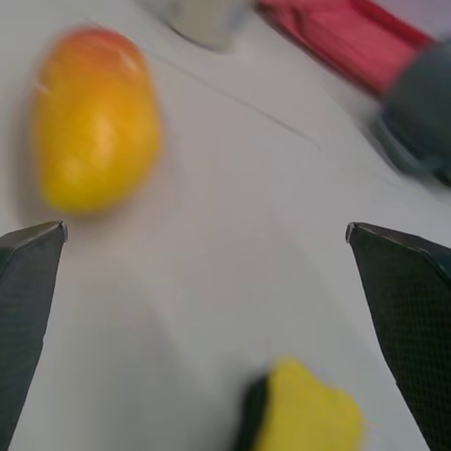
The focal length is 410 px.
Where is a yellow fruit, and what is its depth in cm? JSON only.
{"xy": [97, 122], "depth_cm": 16.5}
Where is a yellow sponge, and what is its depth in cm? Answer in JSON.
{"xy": [310, 415], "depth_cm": 13.3}
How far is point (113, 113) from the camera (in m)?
0.170
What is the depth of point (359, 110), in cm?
38.5
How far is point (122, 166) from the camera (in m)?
0.165
